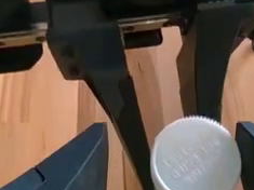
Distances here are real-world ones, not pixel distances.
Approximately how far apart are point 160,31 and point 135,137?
5.5 centimetres

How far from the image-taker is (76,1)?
151 millimetres

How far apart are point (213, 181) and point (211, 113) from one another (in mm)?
63

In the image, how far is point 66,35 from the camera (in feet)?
0.476

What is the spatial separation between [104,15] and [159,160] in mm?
72

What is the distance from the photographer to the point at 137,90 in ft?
1.251

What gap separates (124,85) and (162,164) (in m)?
0.052

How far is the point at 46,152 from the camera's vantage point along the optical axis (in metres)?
0.345

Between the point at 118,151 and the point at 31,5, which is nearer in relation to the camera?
the point at 31,5

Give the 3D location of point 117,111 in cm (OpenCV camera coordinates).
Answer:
(-0.4, 0.7, 15.0)

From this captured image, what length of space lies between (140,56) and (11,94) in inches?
5.75

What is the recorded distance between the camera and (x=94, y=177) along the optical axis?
8.6cm

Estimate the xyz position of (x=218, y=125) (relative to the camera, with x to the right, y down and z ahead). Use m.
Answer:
(0.029, 0.009, 0.108)

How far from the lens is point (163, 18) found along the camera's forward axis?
161mm

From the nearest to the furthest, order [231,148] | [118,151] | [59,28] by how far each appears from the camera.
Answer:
1. [231,148]
2. [59,28]
3. [118,151]

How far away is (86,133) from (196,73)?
0.077 metres

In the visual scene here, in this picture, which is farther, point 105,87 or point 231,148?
point 105,87

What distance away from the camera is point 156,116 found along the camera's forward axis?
367mm

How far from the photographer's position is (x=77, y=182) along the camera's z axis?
7.2cm

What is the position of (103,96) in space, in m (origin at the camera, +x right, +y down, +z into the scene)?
(-0.010, 0.000, 0.149)

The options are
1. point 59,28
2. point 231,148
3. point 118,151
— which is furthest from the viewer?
point 118,151

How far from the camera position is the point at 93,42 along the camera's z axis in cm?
14.6
